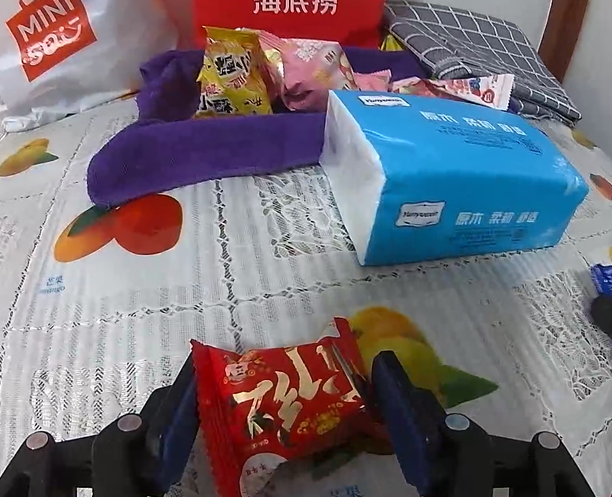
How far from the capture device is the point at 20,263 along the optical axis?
0.146 m

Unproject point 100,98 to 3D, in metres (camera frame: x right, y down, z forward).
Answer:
(-0.232, -0.178, 0.301)

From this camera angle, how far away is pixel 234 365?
0.099 meters

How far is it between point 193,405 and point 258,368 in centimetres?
2.4

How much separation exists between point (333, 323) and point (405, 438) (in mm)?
69

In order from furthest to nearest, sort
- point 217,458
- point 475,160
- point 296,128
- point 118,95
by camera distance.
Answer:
1. point 118,95
2. point 296,128
3. point 475,160
4. point 217,458

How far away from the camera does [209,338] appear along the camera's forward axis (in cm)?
13.1

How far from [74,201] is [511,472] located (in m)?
0.258

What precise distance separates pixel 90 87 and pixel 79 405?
338mm

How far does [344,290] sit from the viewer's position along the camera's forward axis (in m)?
0.153

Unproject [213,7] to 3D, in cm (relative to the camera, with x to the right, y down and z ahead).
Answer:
(-9.7, -27.0, 28.7)

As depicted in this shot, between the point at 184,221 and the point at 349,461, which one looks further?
the point at 184,221

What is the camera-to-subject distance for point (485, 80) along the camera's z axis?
21.0cm

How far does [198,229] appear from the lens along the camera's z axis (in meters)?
0.174

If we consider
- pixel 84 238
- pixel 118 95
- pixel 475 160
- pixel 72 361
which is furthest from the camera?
pixel 118 95

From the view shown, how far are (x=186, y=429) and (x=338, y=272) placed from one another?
103 millimetres

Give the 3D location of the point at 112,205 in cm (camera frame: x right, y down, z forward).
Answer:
(-11.8, -2.8, 17.9)

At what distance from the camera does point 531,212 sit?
0.516 feet

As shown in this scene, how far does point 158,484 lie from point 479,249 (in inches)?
7.15

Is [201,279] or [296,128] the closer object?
[201,279]

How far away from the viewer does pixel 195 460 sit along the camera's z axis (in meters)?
0.093

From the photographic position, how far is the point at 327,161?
19.8 centimetres
